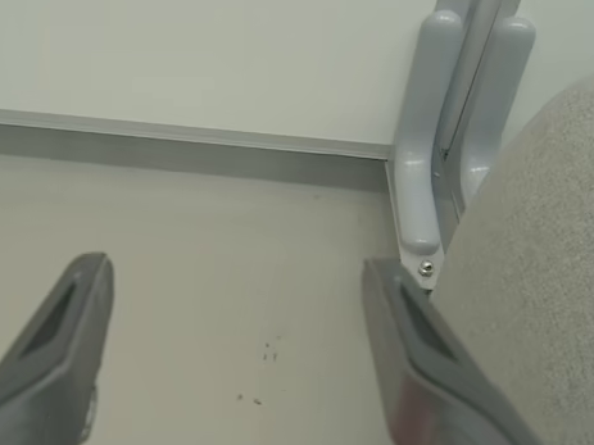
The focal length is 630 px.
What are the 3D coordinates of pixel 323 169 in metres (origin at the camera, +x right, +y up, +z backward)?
(0.032, 0.065, -0.795)

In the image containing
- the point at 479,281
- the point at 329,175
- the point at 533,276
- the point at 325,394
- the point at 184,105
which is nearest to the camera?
the point at 533,276

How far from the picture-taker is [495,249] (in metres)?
0.362

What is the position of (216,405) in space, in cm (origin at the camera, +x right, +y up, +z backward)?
(-6.9, -15.6, -53.0)

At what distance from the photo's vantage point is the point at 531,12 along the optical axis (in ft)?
2.028

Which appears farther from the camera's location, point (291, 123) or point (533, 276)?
point (291, 123)

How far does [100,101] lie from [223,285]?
253mm

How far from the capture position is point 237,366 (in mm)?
561

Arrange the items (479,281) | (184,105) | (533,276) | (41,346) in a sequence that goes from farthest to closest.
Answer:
(184,105)
(479,281)
(533,276)
(41,346)

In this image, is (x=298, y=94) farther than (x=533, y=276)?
Yes

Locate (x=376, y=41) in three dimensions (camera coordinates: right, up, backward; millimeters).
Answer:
(77, 179, -640)

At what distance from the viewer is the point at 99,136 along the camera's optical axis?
0.801 meters

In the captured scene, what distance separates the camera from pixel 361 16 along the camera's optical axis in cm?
62.4

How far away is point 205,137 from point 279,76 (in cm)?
11.3

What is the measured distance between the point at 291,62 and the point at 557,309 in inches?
17.13

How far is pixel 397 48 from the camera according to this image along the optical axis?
0.645 m

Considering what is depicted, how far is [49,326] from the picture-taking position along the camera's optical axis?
3.49 inches

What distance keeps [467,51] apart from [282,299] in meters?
0.303

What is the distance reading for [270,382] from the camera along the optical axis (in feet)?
1.813

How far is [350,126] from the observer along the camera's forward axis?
2.311 ft

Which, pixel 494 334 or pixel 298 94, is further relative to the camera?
pixel 298 94

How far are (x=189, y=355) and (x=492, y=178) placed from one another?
30.4 centimetres

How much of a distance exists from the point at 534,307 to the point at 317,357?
30.2 cm
